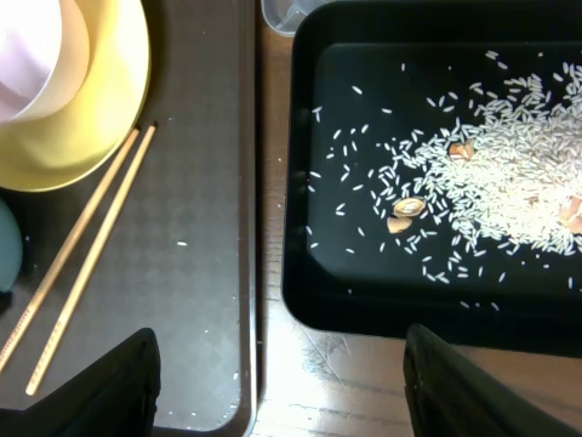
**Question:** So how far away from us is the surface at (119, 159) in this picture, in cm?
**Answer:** 27.9cm

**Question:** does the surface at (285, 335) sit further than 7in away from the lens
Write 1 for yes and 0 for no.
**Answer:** 1

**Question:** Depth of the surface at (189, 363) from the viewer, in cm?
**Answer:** 29.1cm

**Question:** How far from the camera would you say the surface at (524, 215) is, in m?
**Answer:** 0.249m

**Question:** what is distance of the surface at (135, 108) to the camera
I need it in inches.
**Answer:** 10.3in

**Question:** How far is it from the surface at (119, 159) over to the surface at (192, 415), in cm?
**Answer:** 20.0cm

